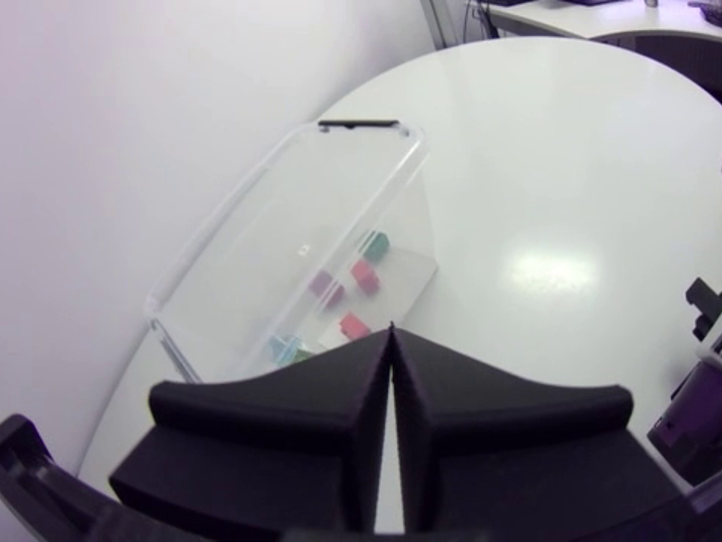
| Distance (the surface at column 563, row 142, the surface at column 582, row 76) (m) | 0.262 |
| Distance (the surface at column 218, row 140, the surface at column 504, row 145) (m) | 0.553 |
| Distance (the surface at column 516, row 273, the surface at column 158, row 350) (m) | 0.587 |
